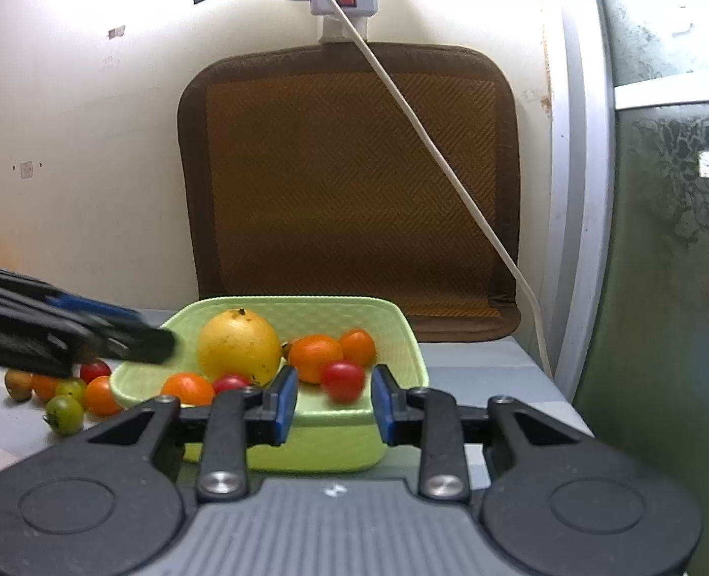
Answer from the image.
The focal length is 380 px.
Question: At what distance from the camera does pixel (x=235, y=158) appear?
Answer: Maybe 325 mm.

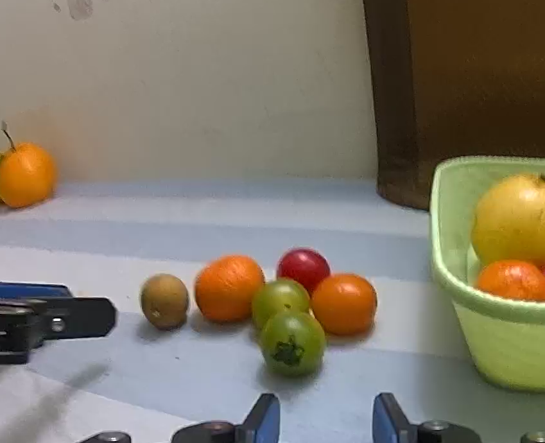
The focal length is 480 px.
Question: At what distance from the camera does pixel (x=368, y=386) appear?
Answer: Maybe 179 mm.

